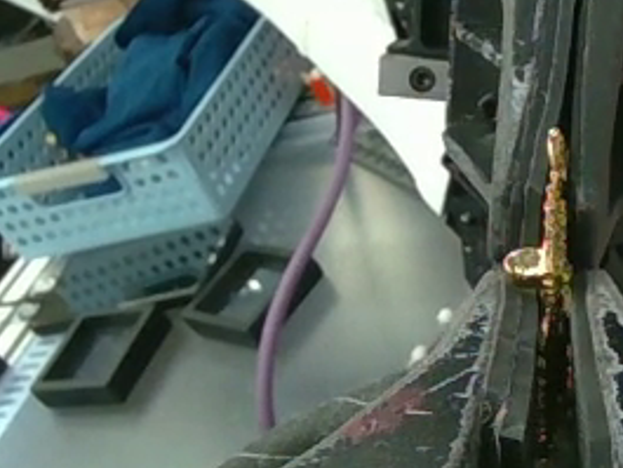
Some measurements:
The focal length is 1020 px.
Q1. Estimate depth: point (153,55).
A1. Close to 93.8 cm.

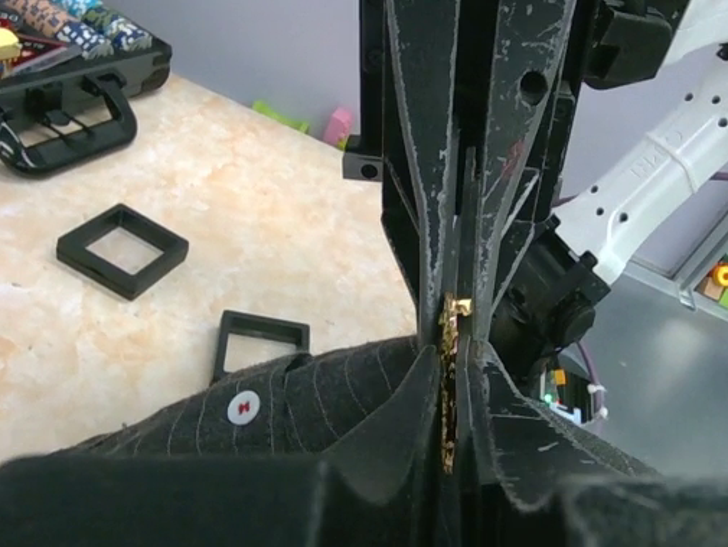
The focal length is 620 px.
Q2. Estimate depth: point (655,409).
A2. Close to 61.4 cm.

